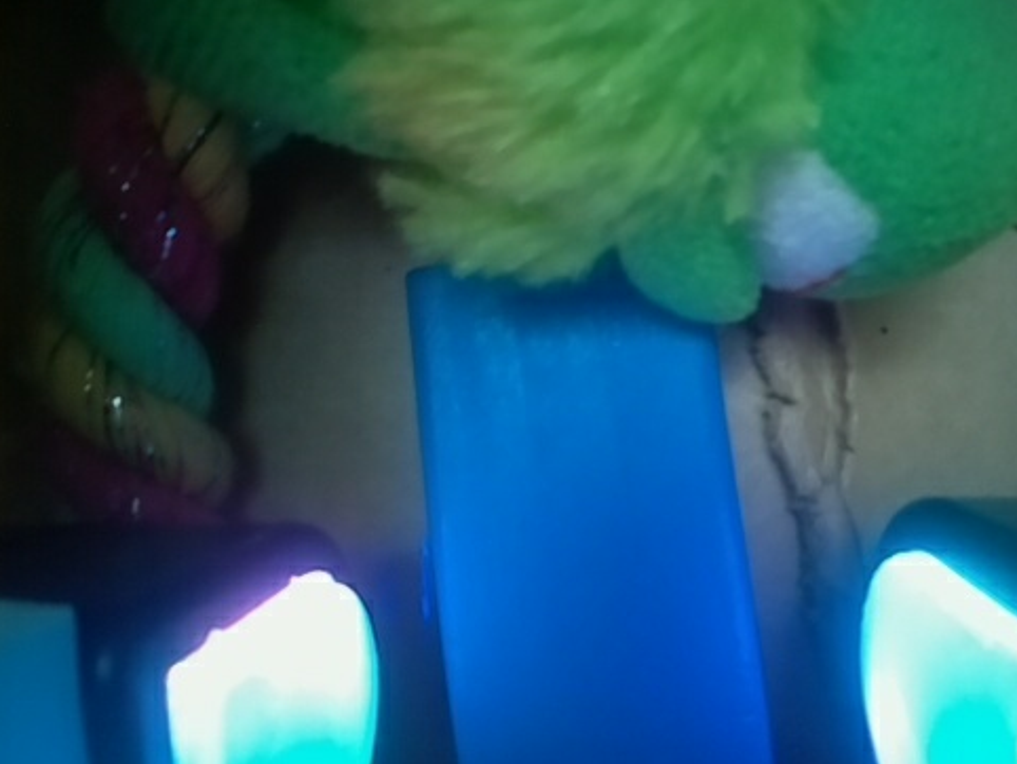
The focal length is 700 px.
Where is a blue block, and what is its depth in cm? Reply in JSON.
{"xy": [587, 528], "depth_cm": 7.0}
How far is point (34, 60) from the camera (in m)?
0.086
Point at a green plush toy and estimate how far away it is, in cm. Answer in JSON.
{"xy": [638, 32], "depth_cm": 4.2}
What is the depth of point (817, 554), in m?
0.091
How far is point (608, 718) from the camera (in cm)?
6.8
